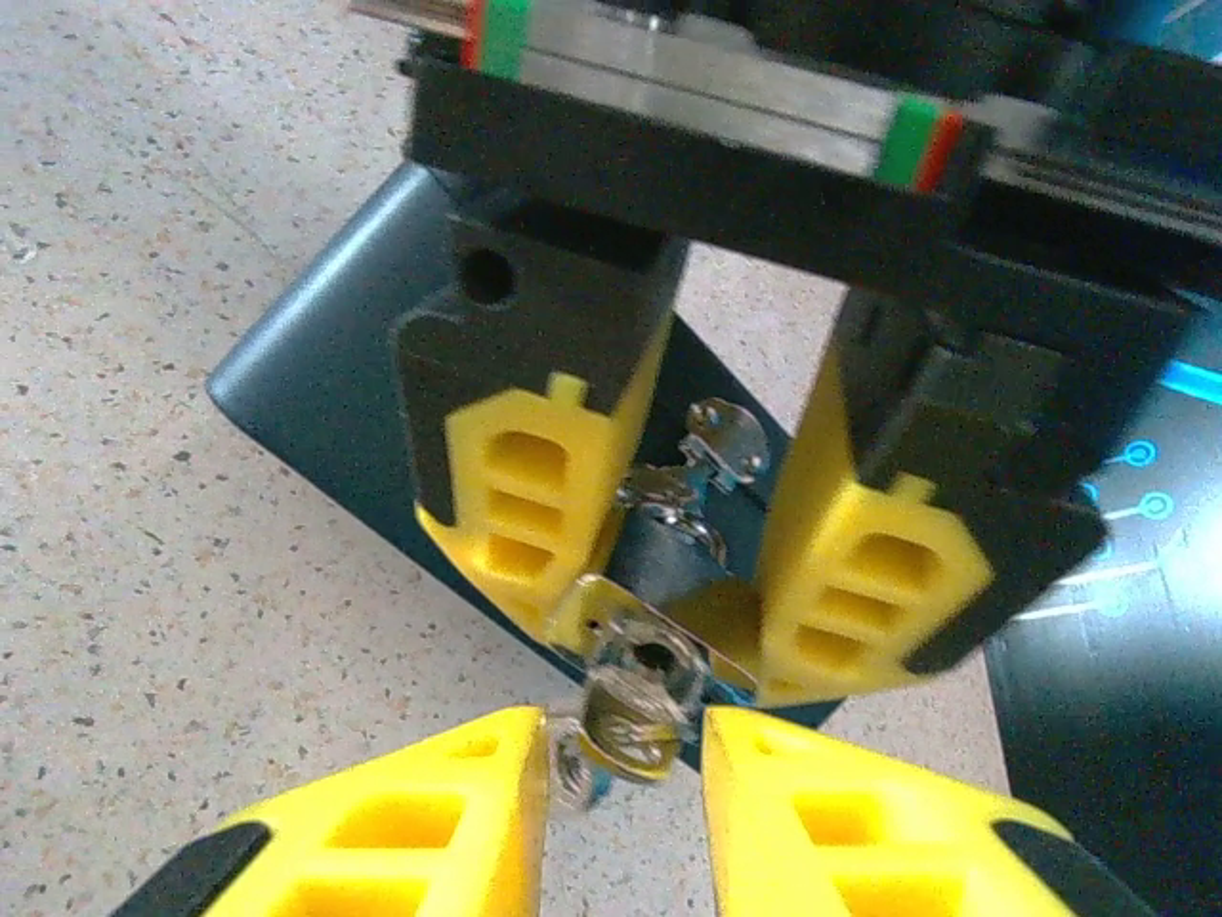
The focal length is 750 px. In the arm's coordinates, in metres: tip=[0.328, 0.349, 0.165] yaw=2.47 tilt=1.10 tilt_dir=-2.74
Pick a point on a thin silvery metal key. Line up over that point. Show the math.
Thin silvery metal key: at (611, 726)
Where the gripper would land: (583, 748)
Gap right in the image ≈ 0.004 m
Gap up in the image ≈ 0.003 m
Image right, in the arm's axes = (cos(yaw), sin(yaw)) = (cos(2.47), sin(2.47)) = (-0.783, 0.622)
Image up, in the arm's axes = (-sin(yaw), cos(yaw)) = (-0.622, -0.783)
Move = gap right * image right + gap up * image up = 0.004 * (-0.783, 0.622) + 0.003 * (-0.622, -0.783) = (-0.005, 0.000) m
Target = tip + move = (0.328, 0.349) + (-0.005, 0.000) = (0.323, 0.349) m
Length of the move = sqrt((-0.005)^2 + 0.000^2) = 0.005 m
Lined up to begin with (within 0.02 m)? 0.005 < 0.02, so yes
